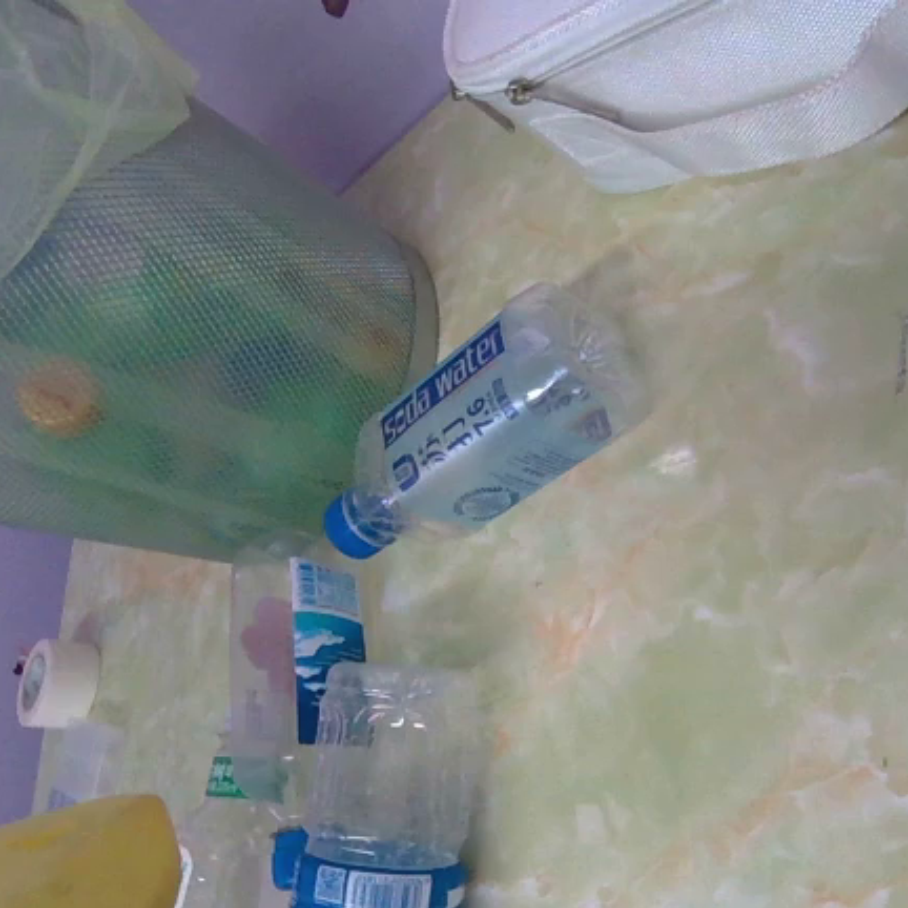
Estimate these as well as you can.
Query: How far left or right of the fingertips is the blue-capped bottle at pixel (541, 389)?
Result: Left by 1.1 centimetres.
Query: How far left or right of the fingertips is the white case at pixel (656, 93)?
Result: Right by 2.9 centimetres.
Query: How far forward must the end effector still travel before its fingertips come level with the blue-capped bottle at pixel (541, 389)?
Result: Around 21.9 centimetres.
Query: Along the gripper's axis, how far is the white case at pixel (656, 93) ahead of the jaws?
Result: Around 25.0 centimetres.
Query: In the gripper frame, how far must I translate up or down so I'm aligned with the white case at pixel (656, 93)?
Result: Up by 8.4 centimetres.
